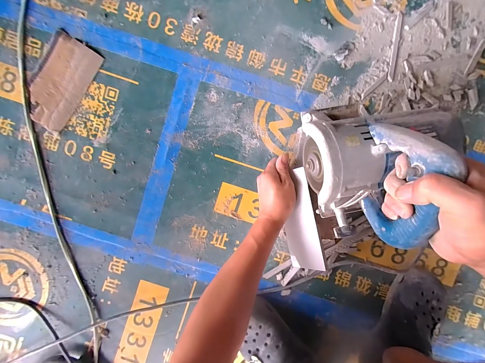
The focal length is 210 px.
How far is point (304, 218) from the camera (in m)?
0.368
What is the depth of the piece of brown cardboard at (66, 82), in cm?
42.4
